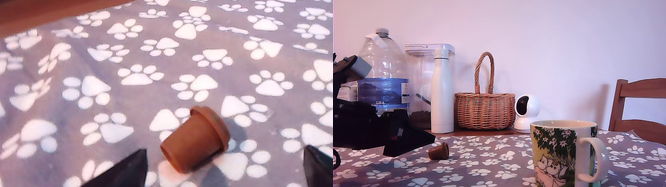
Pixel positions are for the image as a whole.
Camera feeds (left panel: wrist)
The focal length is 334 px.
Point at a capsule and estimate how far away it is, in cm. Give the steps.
Pixel: (194, 140)
Edge pixels: (167, 160), (222, 119)
Apparent size = sqrt((222 - 167)**2 + (160 - 119)**2) = 69 px
Physical size ~ 3.7 cm
Distance from the camera = focal length * physical size / apparent size = 334 * 3.7 / 69 = 17.9 cm
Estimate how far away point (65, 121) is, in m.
0.21
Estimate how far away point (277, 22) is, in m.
0.34
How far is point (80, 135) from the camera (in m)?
0.21
